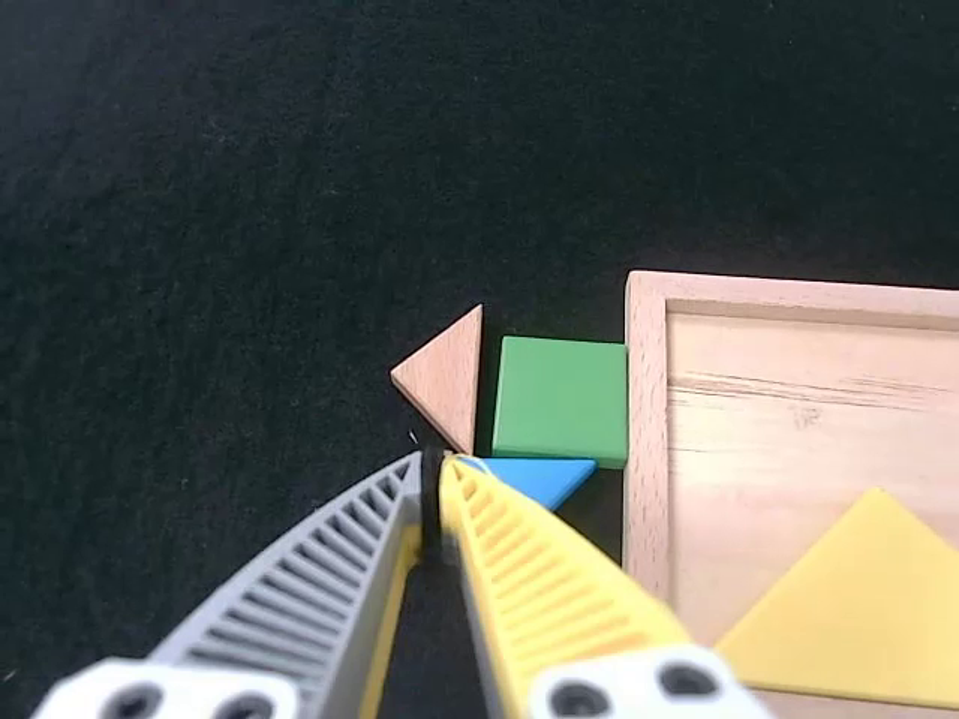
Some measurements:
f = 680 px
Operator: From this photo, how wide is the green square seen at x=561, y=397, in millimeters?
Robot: Probably around 35 mm.
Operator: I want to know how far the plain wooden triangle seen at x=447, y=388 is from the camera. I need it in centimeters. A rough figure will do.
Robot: 19 cm or so.
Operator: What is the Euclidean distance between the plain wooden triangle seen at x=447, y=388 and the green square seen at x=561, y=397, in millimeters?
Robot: Around 32 mm, point to point.
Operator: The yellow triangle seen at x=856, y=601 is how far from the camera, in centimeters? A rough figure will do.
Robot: 16 cm.
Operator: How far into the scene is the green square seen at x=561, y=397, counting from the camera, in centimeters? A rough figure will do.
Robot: The depth is 19 cm.
